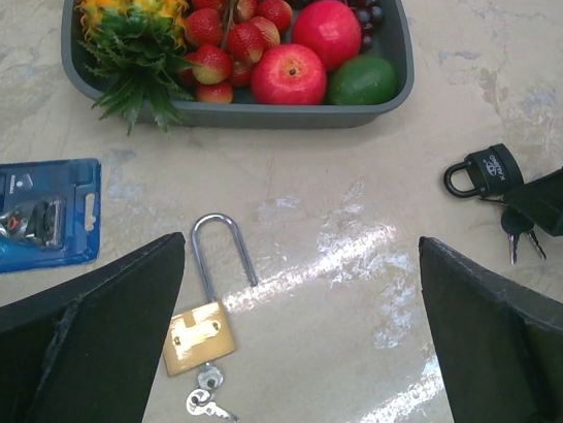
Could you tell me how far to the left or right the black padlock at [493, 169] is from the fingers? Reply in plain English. I'd say 204 mm right.
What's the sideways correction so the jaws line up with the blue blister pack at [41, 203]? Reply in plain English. 244 mm left, more or less.
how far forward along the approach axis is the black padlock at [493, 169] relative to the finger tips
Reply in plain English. Roughly 229 mm.
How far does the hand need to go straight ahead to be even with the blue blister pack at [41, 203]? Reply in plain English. Looks like 143 mm.
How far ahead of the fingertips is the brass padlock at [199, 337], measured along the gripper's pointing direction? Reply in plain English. Around 45 mm to go.
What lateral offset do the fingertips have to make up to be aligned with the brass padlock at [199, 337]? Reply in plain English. Roughly 95 mm left for the brass padlock at [199, 337].
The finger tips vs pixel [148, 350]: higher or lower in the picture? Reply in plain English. The finger tips are higher in the picture.
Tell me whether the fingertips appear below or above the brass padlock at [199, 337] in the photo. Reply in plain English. The fingertips appear above the brass padlock at [199, 337] in the photo.
